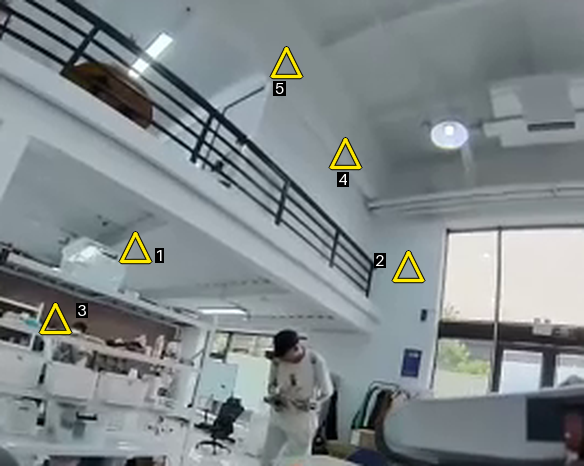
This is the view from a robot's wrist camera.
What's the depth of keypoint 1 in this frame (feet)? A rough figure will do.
12 ft
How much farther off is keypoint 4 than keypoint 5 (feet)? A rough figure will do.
3 ft
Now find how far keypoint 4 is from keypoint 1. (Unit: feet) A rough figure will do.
11 ft
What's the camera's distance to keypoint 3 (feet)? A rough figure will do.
18 ft
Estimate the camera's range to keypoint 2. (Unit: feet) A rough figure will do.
18 ft
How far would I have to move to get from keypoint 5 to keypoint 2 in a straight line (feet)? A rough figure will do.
12 ft
